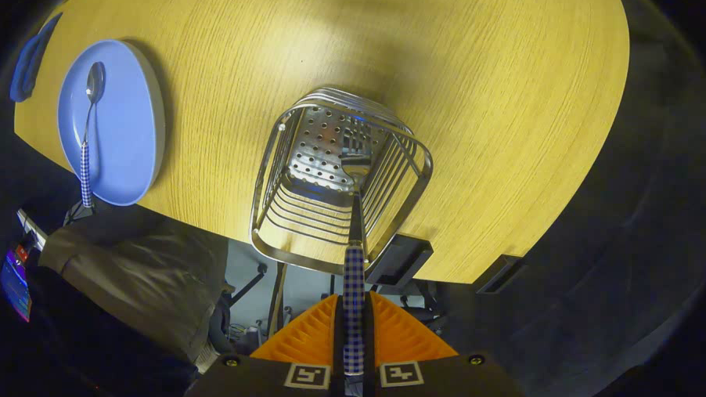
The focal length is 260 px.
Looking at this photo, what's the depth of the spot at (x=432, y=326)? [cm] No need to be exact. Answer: The depth is 85 cm.
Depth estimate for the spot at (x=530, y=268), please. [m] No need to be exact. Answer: The camera is 0.32 m from the spot at (x=530, y=268).
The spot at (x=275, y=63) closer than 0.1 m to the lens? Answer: No.
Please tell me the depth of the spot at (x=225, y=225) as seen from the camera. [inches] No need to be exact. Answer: I'd say 11 in.
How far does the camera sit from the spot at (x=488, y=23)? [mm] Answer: The camera is 145 mm from the spot at (x=488, y=23).
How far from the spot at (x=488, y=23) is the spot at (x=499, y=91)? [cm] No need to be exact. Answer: Somewhere around 7 cm.
